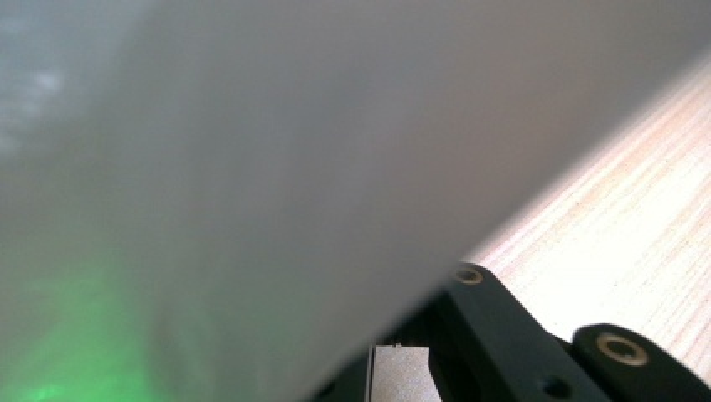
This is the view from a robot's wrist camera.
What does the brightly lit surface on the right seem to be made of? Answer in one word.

Wood

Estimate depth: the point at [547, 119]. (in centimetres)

Depth: 16.7cm.

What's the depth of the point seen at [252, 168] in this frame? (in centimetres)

That's 15.6cm.

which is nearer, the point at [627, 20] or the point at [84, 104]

Closer: the point at [84, 104]

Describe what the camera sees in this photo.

A blurry grey surface very close to the camera fills most of the view, with a green glow at the lower left. Black gripper parts with round metal-ringed holes show at the bottom right. Behind them is a brightly lit surface with a light wood grain.

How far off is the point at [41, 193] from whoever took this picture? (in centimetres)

Roughly 14.2cm.

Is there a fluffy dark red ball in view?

No, there is no fluffy dark red ball in view.

